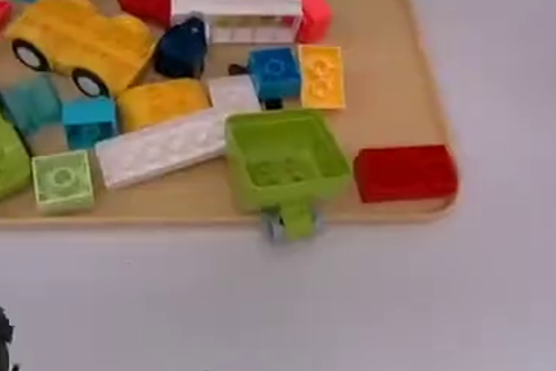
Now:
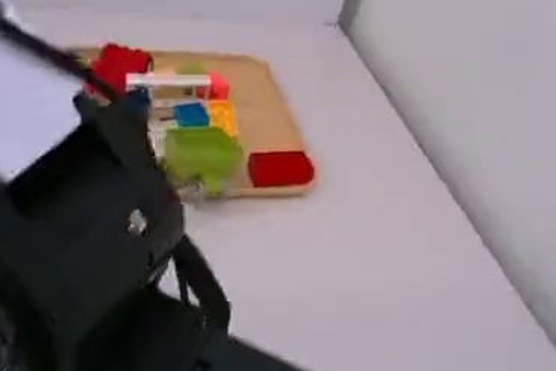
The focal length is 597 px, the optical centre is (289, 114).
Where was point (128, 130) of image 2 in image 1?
moved
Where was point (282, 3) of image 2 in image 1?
out of view
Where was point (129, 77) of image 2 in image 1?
[178, 3]
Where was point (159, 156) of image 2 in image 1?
[217, 153]
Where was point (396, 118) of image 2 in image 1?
out of view
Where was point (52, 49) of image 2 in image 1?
moved
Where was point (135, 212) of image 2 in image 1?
moved
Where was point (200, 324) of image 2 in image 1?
moved
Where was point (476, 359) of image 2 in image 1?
out of view
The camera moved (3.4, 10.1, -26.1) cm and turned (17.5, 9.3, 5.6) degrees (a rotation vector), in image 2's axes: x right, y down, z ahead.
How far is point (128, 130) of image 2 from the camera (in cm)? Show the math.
Same point in image 1: it moved, so can't triangulate
Depth by eye ≈ 20.1 cm
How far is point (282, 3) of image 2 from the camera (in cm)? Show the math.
Same point in image 1: out of view, so can't triangulate
Depth by eye ≈ 95.4 cm
